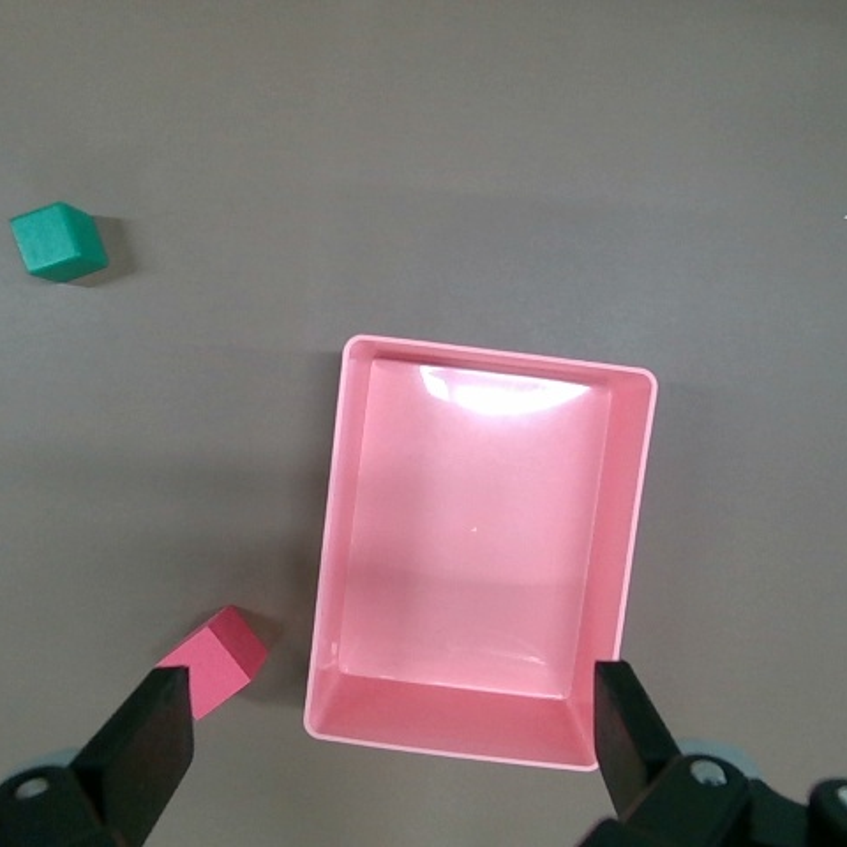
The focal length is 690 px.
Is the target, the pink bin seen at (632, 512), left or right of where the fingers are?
Right.
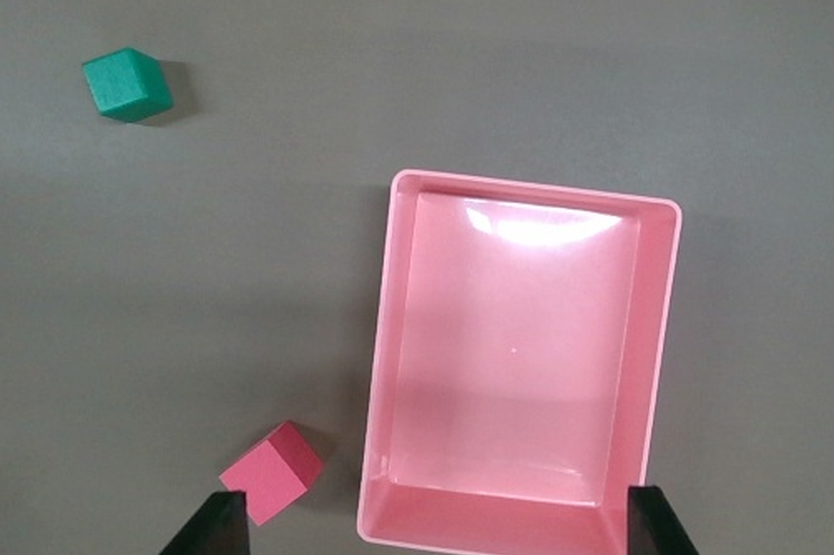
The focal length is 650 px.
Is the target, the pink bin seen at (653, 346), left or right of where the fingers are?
Right.
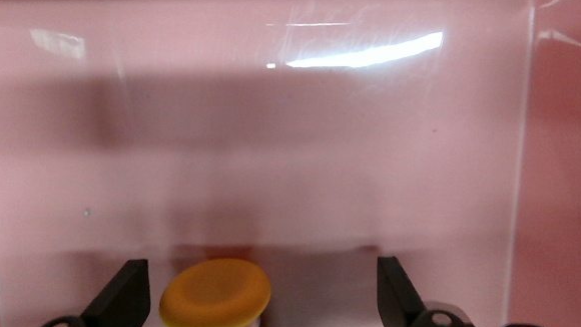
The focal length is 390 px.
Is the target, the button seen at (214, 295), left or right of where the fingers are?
Left.
